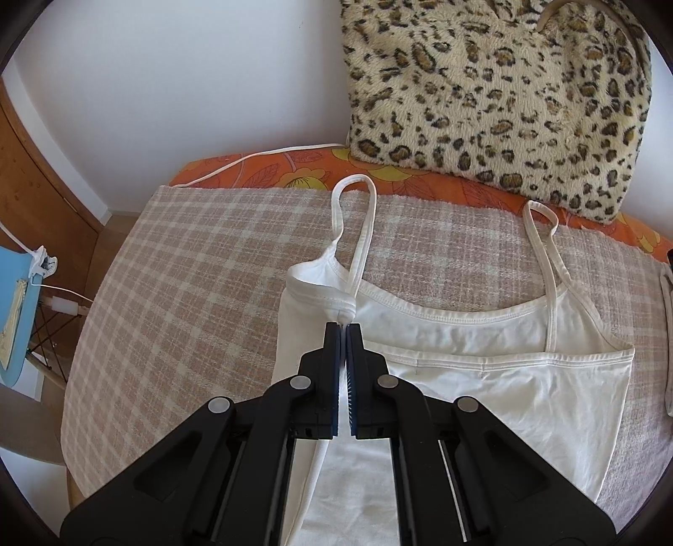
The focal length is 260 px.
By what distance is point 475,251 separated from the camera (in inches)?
7.94

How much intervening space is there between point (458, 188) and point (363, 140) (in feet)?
0.385

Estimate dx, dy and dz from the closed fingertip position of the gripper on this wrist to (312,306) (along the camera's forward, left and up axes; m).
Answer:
(0.006, 0.015, 0.016)

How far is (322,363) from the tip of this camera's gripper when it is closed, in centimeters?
3.8

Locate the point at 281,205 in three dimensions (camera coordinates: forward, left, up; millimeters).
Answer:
(272, 61, 67)

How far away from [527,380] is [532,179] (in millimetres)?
199

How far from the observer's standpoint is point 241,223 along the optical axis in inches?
10.73

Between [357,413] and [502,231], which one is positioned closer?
[357,413]

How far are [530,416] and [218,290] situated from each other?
0.930ft

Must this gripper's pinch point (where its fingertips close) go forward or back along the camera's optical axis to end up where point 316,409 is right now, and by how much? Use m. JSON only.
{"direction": "back", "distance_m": 0.058}

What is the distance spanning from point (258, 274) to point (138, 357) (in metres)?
0.172

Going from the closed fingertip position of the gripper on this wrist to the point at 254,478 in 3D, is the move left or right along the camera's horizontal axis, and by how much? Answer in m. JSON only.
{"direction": "left", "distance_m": 0.020}

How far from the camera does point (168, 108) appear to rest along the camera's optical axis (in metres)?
0.383

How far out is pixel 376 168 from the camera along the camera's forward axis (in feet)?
0.931

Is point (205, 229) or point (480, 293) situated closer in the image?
point (480, 293)

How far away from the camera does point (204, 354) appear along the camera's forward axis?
19.8 cm

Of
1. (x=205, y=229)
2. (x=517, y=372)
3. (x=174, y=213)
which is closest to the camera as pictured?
(x=517, y=372)

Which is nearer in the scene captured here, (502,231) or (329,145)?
(502,231)

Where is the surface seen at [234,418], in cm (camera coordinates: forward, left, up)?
(6.4, 3.1, -4.6)

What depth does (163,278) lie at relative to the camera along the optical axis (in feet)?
0.847

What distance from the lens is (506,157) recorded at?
8.15 inches

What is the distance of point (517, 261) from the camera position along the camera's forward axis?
19.0 centimetres

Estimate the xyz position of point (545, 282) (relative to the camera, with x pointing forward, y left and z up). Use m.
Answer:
(0.172, -0.180, -0.014)

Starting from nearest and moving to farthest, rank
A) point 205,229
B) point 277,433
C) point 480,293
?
point 277,433 → point 480,293 → point 205,229

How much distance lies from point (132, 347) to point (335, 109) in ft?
1.300

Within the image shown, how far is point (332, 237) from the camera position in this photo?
237 millimetres

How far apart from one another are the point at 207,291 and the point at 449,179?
28.1 centimetres
